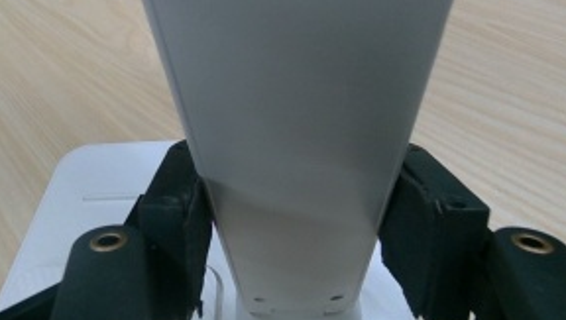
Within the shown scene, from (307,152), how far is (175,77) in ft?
0.083

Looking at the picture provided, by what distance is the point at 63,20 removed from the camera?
13.49 inches

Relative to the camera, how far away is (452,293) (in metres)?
0.078

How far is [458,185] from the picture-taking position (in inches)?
3.15

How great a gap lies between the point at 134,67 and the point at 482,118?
9.04 inches

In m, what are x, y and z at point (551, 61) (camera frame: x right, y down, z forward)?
(0.174, -0.064, 0.285)

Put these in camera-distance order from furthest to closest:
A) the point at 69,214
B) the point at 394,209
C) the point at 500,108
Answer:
the point at 500,108 > the point at 69,214 > the point at 394,209

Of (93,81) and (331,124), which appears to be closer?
(331,124)

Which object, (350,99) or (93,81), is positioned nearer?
(350,99)

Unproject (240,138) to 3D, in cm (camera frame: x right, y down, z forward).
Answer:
(-0.7, -0.4, 7.1)

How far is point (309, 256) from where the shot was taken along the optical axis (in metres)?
0.103

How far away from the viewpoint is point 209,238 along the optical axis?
0.289ft

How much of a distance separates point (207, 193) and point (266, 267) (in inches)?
1.43

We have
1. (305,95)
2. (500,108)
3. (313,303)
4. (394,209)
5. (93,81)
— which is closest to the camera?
(305,95)

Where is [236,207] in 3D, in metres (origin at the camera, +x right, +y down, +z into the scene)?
(-0.009, 0.009, 0.087)

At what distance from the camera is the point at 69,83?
28.9cm

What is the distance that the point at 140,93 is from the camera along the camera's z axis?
27.9 centimetres

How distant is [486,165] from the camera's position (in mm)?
233

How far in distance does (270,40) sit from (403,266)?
54 mm

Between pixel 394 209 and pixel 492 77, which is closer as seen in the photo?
pixel 394 209

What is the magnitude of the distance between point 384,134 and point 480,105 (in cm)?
22.0

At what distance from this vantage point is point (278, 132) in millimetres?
69
